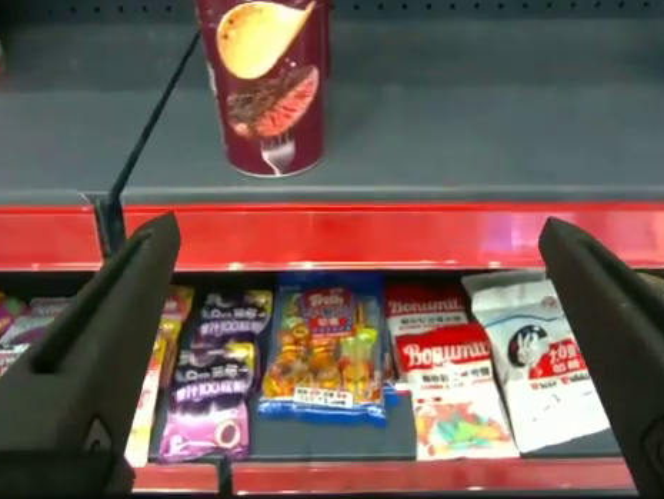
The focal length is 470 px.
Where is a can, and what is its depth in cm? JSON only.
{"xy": [260, 22], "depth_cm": 22.6}
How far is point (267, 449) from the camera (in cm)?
57.0
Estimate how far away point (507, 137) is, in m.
0.318
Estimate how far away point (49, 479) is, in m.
0.061
